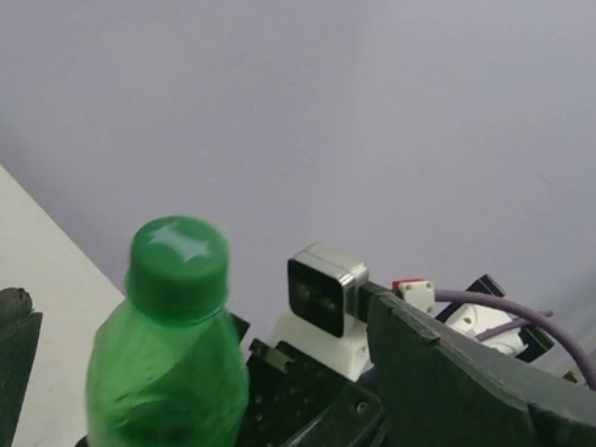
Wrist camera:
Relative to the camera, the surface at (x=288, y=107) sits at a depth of 0.82 m.
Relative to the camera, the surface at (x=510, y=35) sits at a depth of 0.80 m.
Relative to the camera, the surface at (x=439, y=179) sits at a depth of 0.82 m.
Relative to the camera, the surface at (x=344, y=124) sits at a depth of 0.82 m.
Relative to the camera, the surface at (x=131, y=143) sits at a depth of 0.84 m.
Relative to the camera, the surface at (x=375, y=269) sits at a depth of 0.85 m.
